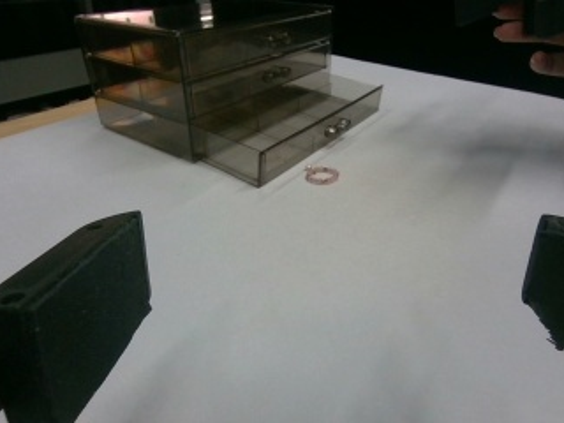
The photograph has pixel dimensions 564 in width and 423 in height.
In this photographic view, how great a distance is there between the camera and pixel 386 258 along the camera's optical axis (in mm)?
240

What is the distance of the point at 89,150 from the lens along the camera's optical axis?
0.36 meters

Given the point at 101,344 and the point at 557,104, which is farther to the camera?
the point at 557,104

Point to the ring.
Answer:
(321,175)

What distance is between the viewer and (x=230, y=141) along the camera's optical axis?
31.4 centimetres

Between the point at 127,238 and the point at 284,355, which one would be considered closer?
the point at 127,238

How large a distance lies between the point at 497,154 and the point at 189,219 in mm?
297

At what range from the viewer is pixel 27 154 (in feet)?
1.16

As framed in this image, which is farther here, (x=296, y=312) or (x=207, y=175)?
(x=207, y=175)

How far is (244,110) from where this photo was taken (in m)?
0.37

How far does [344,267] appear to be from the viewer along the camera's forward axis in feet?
0.77

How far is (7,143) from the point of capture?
0.37 m

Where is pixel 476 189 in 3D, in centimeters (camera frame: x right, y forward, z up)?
(16.2, 30.9, 1.8)

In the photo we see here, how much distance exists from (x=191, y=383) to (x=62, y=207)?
18.2 cm

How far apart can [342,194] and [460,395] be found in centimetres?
16.8

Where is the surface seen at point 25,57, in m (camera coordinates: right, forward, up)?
(-0.869, 1.333, 0.524)

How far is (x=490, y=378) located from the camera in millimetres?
173

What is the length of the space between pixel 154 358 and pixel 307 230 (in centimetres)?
12.6

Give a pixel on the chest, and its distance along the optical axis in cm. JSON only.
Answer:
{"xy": [217, 62], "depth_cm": 32.3}
